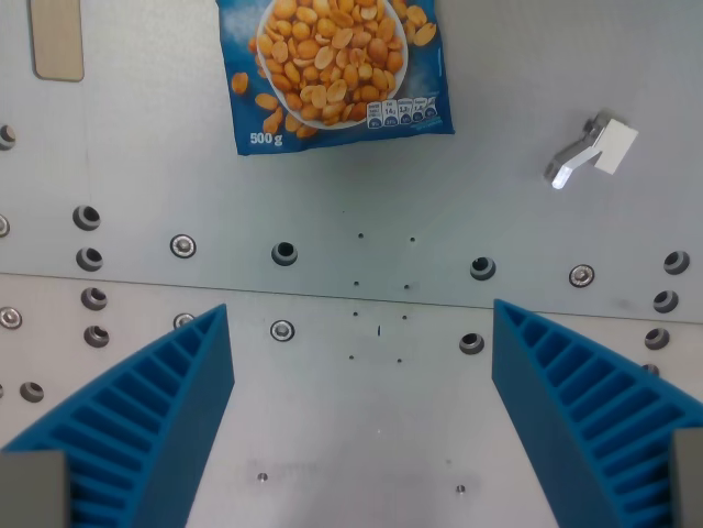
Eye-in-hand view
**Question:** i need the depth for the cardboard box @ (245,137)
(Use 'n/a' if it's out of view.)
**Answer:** n/a

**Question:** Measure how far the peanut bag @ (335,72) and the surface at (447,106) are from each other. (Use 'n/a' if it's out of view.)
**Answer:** ~7.5 cm

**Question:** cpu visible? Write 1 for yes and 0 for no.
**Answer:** 0

